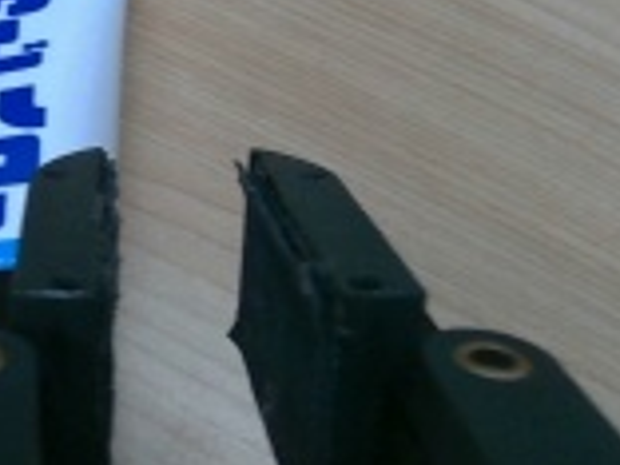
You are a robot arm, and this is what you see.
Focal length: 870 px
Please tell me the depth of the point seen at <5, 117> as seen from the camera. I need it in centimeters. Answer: 15.3 cm.
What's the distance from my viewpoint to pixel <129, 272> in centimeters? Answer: 17.6 cm.
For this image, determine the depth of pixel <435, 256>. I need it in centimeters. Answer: 19.1 cm.
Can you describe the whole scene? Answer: Two dark gripper jaws are held apart over a surface with a light wood grain. A white item with blue markings is partly visible at the upper left, and the rest of the visible surface looks clear.
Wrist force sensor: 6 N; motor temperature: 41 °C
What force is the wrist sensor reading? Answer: 6 N
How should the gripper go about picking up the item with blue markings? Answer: Open the jaws, move left until they are on either side of it, then close gently to avoid crushing it.
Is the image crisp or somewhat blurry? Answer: It is somewhat blurry, with soft edges and little fine detail.
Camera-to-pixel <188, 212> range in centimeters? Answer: 18.4 cm.
